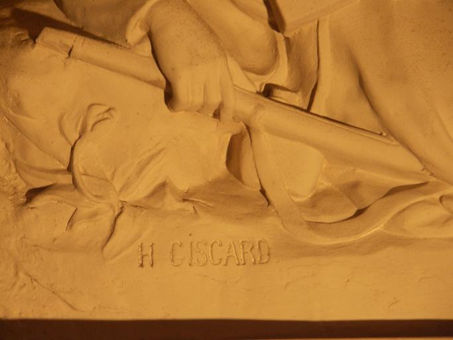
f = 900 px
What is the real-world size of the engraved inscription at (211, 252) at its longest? 9.0 centimeters
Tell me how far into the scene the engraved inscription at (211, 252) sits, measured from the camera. 62.0 centimeters
